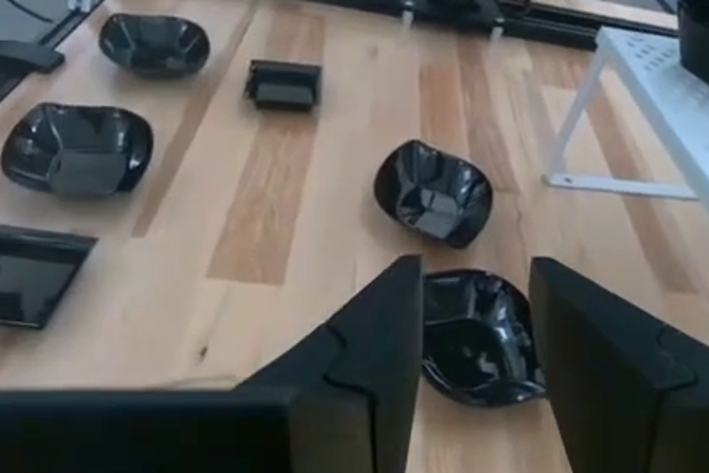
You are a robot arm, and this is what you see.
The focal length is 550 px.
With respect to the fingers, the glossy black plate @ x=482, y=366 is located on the right.
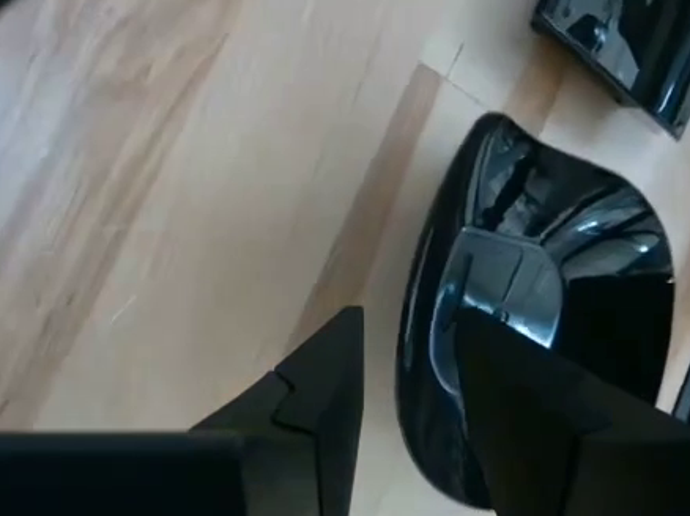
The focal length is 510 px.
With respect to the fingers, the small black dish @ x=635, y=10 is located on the right.
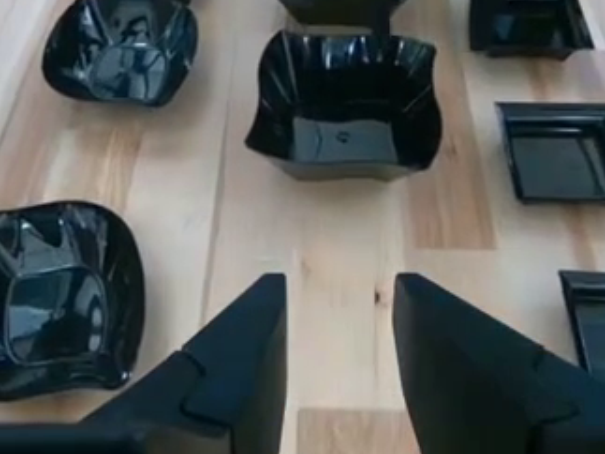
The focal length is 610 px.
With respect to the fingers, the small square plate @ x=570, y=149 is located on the right.
